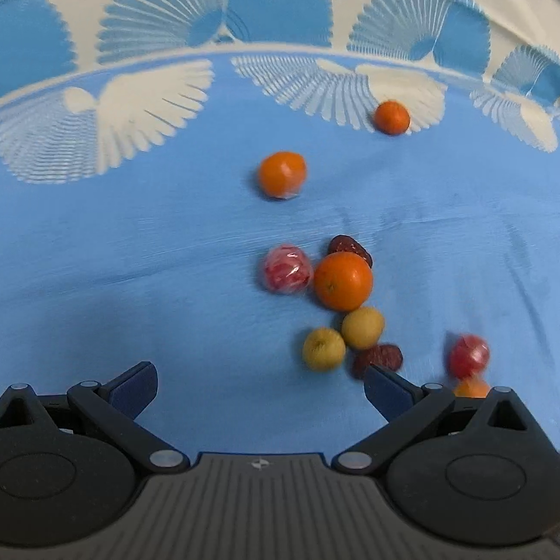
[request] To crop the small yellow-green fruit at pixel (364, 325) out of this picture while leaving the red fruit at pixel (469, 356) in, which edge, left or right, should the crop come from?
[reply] Left.
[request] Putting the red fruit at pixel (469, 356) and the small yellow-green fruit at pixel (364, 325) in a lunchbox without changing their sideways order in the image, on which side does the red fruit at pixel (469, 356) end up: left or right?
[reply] Right.
